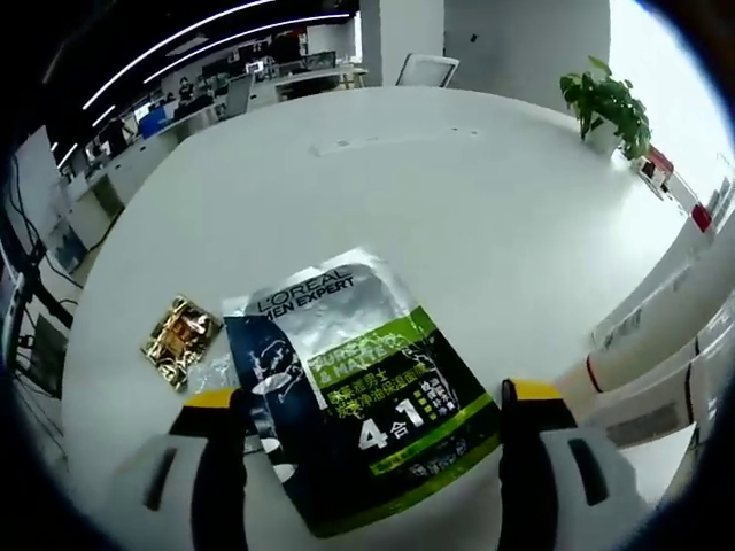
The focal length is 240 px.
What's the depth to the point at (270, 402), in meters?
Estimated at 0.110 m.
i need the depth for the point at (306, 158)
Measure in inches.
Its depth is about 11.4 in.
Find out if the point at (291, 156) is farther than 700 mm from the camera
no
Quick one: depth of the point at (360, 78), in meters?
It's roughly 1.838 m from the lens.
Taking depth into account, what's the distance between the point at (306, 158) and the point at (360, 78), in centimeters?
Approximately 237.6 cm.
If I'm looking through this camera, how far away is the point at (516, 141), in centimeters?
The camera is 34.6 cm from the point at (516, 141).
